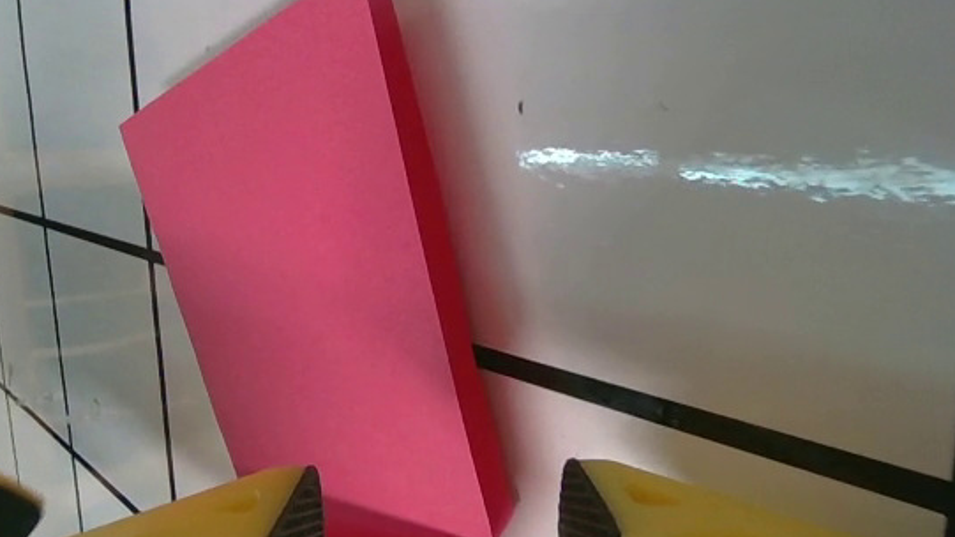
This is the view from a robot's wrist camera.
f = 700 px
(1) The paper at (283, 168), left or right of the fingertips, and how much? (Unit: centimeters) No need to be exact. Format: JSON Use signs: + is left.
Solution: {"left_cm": 3}
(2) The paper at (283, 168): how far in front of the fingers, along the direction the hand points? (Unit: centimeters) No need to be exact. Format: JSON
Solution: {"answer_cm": 6}
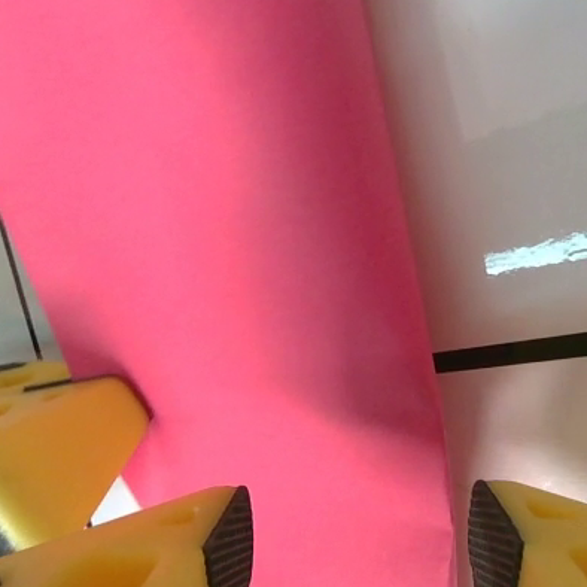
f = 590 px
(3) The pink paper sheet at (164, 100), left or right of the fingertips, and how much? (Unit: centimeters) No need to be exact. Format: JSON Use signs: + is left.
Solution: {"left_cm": 4}
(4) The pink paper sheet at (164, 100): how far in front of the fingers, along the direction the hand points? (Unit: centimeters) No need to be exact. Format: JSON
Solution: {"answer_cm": 6}
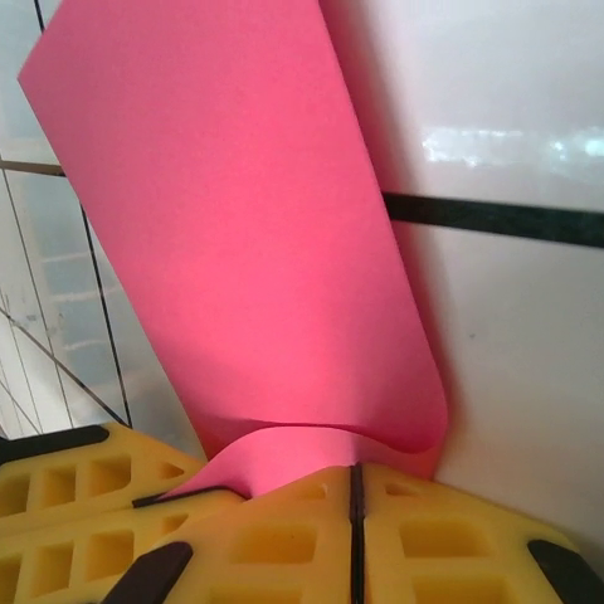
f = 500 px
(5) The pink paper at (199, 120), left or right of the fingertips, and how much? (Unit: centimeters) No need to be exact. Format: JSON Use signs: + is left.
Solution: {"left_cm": 3}
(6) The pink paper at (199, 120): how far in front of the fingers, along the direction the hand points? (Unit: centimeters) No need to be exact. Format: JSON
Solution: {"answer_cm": 3}
